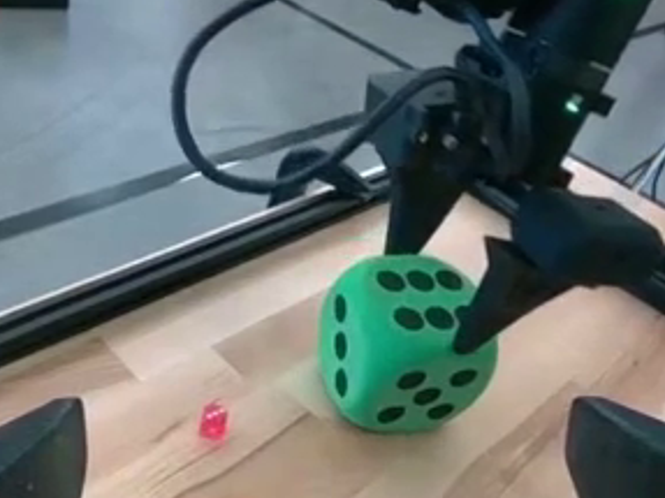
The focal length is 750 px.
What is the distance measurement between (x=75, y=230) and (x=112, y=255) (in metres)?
0.135

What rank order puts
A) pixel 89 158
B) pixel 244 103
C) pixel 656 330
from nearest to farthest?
pixel 656 330, pixel 89 158, pixel 244 103

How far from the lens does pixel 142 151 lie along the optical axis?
7.422 ft

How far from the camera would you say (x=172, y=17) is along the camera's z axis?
3169 mm

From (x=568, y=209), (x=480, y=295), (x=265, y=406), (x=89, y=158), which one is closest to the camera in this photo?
(x=568, y=209)

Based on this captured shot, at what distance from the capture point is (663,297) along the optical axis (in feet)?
2.077

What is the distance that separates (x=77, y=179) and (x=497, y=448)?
1.826 m

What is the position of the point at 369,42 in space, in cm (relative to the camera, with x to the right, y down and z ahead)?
(15.1, -91.4, 343.7)

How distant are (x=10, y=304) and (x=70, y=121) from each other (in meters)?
0.889

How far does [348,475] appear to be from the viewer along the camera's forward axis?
0.416 metres

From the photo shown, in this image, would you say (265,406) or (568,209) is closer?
(568,209)

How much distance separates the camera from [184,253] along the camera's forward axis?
0.519m

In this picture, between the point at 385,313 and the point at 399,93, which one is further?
the point at 385,313

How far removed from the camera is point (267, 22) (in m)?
3.382

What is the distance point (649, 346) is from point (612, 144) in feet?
8.609

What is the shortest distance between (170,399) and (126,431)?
35 mm

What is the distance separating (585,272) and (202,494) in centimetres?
21.6

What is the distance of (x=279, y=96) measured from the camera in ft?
9.220

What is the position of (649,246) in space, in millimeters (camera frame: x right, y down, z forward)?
(139, 0, 347)

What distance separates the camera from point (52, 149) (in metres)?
2.157

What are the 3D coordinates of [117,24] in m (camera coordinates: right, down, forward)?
(-0.872, -0.900, 2.998)

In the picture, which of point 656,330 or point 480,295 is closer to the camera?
point 480,295

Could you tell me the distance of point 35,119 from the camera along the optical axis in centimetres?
228.0
